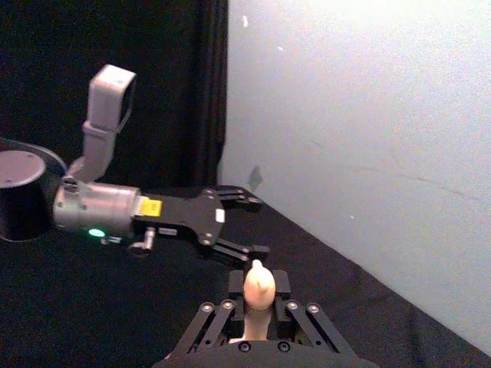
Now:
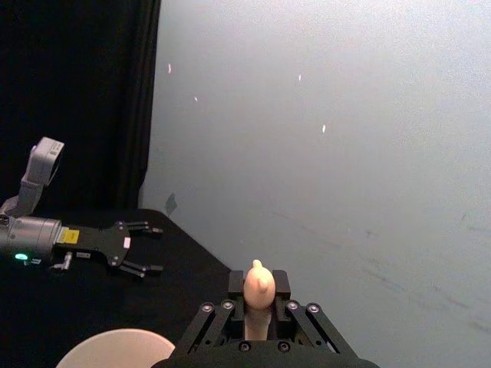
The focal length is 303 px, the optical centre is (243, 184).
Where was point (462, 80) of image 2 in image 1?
out of view
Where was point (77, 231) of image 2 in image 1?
[158, 202]
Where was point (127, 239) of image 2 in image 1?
[220, 211]
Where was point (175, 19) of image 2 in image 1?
out of view
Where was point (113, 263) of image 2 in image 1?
[206, 241]
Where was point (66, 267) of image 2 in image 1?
[148, 246]
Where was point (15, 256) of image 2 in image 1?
[89, 232]
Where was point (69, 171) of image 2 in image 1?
[147, 148]
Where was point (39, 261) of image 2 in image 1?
[118, 239]
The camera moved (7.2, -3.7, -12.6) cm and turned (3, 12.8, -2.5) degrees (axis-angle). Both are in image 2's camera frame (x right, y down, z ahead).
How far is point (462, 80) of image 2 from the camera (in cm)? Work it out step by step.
Same point in image 1: out of view, so can't triangulate
Depth ≈ 37.1 cm
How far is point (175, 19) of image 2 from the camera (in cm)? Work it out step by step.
Same point in image 1: out of view, so can't triangulate
Depth ≈ 91.0 cm
